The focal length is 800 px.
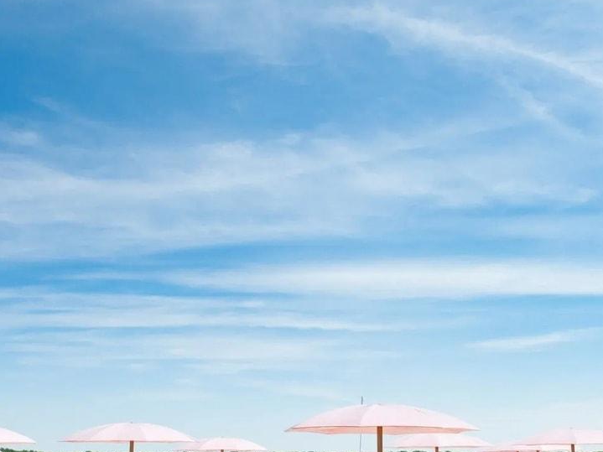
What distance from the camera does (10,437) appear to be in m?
14.8

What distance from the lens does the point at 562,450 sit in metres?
20.7

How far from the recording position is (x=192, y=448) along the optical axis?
1965cm

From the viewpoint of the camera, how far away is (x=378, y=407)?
1049 centimetres

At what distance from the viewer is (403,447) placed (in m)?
16.3

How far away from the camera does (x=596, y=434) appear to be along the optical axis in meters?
18.2
